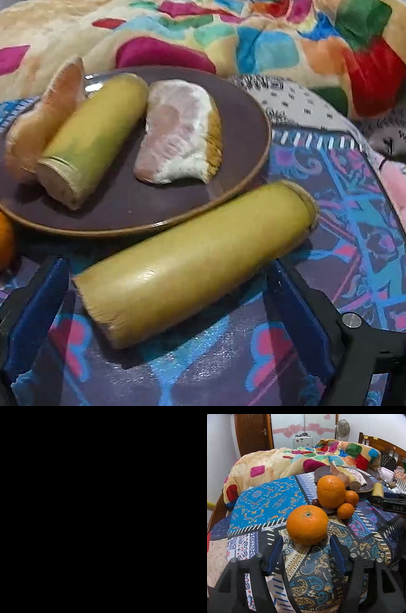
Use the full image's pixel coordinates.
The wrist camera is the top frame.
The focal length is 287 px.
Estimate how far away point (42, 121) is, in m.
0.148
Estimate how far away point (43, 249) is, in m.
0.140
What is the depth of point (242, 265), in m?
0.103
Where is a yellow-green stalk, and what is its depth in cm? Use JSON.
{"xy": [196, 256], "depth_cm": 10.0}
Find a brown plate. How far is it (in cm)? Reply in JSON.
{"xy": [247, 140], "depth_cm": 16.7}
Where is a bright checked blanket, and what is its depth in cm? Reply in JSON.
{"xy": [265, 30], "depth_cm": 48.5}
